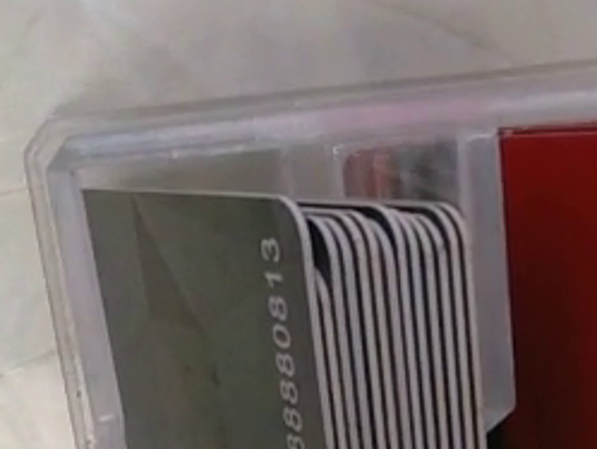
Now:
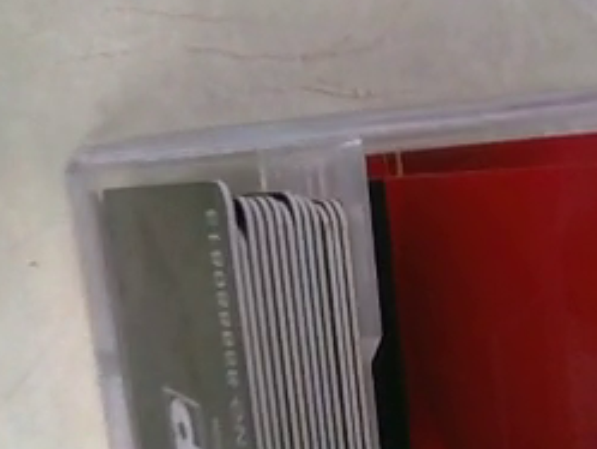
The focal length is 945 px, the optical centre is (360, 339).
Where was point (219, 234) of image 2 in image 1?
moved
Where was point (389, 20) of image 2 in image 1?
out of view
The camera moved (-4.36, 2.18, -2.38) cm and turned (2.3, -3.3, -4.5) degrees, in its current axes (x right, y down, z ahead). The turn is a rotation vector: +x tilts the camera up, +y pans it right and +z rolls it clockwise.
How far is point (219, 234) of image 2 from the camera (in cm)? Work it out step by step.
Same point in image 1: it moved, so can't triangulate
Estimated depth ≈ 9.9 cm
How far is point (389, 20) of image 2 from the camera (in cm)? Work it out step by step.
Same point in image 1: out of view, so can't triangulate
Estimated depth ≈ 14.5 cm
